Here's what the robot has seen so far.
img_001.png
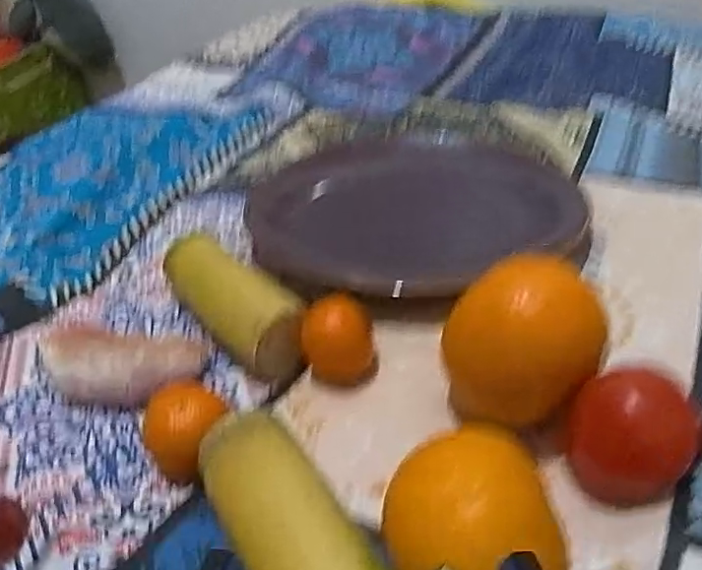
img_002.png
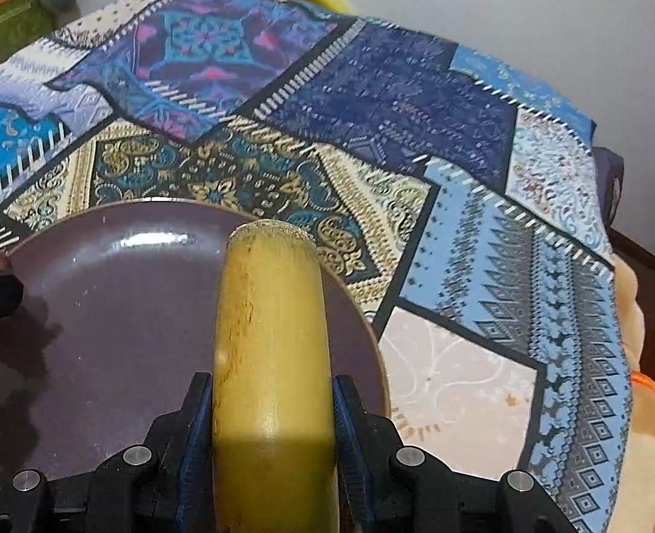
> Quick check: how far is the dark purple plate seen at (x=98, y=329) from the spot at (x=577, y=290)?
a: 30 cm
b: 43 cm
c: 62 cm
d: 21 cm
a
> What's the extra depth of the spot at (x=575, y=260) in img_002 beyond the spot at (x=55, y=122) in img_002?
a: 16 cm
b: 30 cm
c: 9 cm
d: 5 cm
d
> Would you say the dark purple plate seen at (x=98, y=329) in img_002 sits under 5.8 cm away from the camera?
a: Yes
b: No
b
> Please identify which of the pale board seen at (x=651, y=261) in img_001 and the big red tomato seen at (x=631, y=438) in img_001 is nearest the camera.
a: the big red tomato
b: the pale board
a
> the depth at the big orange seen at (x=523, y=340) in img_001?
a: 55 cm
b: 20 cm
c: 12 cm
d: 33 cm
b
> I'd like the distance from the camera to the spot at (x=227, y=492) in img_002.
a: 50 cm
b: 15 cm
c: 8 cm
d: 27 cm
c
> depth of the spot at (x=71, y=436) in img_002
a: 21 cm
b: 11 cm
b
